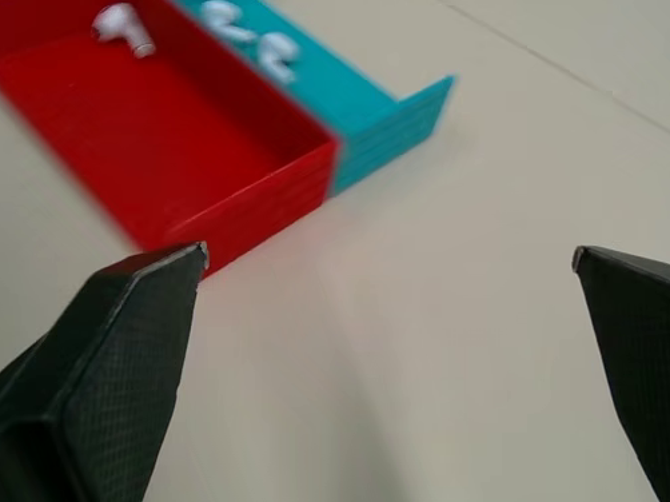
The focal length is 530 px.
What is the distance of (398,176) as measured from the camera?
0.258 metres

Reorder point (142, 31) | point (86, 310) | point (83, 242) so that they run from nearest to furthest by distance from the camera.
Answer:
1. point (86, 310)
2. point (83, 242)
3. point (142, 31)

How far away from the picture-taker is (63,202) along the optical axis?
8.50 inches

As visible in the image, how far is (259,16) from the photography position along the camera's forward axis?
0.327 metres

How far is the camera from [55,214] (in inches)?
8.31

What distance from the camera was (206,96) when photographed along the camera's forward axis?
26.9cm

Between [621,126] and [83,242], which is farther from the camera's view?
[621,126]

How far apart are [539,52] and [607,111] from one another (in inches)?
2.70

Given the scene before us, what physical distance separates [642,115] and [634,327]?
316 mm

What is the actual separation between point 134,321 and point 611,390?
0.255ft

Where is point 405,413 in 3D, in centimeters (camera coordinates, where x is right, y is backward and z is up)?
(2.4, -18.0, -5.6)

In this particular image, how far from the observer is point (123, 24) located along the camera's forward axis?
28.2cm

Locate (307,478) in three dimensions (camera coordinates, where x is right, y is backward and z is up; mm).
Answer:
(-8, -164, -71)

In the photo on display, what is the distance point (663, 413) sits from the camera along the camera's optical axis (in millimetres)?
71

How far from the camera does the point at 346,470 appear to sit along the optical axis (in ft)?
0.547

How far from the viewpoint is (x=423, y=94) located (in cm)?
23.6

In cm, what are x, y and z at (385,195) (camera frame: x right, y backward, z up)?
(2.4, -24.9, 2.6)

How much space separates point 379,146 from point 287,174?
0.059m

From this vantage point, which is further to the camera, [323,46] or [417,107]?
[323,46]

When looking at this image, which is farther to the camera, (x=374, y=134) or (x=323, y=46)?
(x=323, y=46)

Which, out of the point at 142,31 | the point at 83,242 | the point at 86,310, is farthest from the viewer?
the point at 142,31

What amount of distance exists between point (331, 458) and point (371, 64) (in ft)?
0.759

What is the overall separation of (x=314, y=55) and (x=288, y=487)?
0.245 meters
